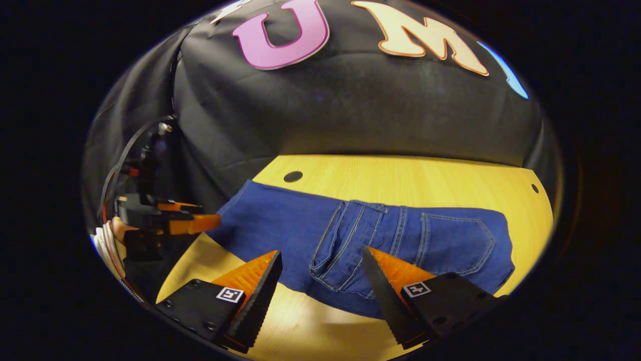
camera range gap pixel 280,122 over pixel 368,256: 37 centimeters
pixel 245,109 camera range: 47 centimeters
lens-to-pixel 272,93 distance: 42 centimeters
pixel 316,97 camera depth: 40 centimeters
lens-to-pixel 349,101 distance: 39 centimeters
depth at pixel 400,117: 38 centimeters
